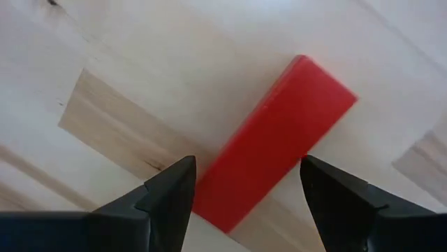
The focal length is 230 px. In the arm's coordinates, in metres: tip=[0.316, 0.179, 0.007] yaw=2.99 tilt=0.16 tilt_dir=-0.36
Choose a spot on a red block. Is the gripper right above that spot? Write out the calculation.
Red block: at (230, 189)
Spot straight below the gripper: (248, 166)
Offset right in the image ≈ -0.008 m
Offset up in the image ≈ -0.014 m
Image right, in the arm's axes = (cos(yaw), sin(yaw)) = (cos(2.99), sin(2.99)) = (-0.989, 0.151)
Image up, in the arm's axes = (-sin(yaw), cos(yaw)) = (-0.151, -0.989)
Move = offset right × image right + offset up × image up = -0.008 × (-0.989, 0.151) + (-0.014) × (-0.151, -0.989) = (0.010, 0.013) m
Target = tip + move = (0.316, 0.179) + (0.010, 0.013) = (0.326, 0.192) m
Distance to move = √(0.010² + 0.013²) = 0.016 m
Lined up (within 0.02 m)? 0.016 < 0.02, so yes
